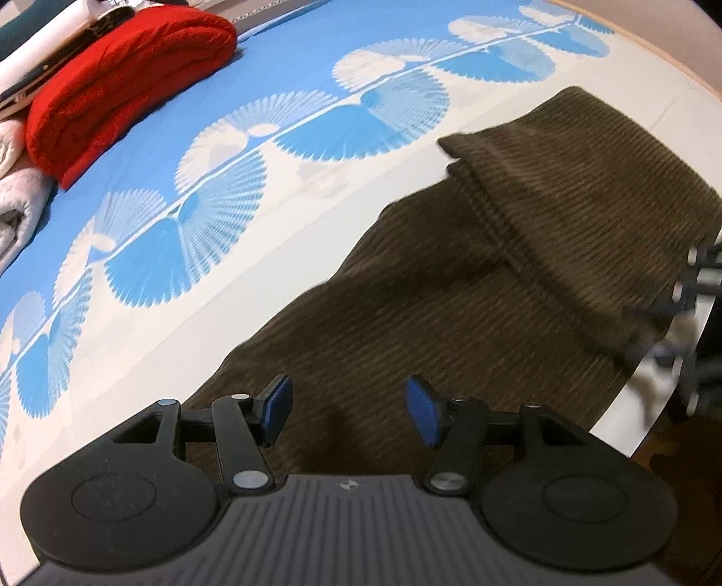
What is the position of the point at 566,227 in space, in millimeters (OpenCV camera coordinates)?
(180, -61, 235)

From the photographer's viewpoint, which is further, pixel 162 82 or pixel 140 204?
pixel 162 82

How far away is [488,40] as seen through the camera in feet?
1.578

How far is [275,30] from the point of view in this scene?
27.96 inches

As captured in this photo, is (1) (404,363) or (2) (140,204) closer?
(1) (404,363)

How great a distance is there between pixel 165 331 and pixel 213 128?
37.5 centimetres

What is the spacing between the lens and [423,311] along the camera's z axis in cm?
25.1

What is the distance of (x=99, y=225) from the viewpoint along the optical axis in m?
0.442

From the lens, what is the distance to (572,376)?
20.6 cm

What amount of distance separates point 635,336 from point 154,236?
0.537 meters

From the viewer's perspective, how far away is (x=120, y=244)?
402 millimetres

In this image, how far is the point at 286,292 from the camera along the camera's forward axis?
306 mm

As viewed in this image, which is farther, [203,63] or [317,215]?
[203,63]

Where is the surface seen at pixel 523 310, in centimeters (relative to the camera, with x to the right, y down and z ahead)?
(13.4, 0.8, 23.8)

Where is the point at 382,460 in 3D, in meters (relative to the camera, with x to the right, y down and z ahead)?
(0.021, 0.107, 0.207)

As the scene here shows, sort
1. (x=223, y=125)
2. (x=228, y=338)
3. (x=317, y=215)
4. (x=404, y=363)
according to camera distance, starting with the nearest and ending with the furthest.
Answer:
(x=404, y=363), (x=228, y=338), (x=317, y=215), (x=223, y=125)

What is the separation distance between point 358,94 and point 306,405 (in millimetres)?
444

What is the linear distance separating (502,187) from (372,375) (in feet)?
0.605

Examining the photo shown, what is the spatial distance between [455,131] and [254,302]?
309 millimetres

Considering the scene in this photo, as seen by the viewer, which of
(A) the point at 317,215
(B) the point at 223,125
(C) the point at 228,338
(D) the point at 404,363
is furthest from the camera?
(B) the point at 223,125

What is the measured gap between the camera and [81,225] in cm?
46.5

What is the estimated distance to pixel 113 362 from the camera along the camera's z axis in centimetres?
31.2

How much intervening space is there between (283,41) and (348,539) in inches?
36.43
